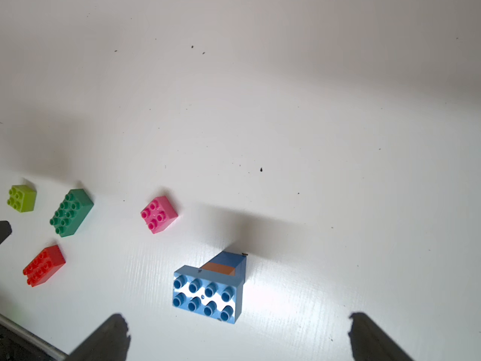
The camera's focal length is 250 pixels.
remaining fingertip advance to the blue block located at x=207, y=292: 98 mm
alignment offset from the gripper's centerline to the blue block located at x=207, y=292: left 23 mm / down 88 mm
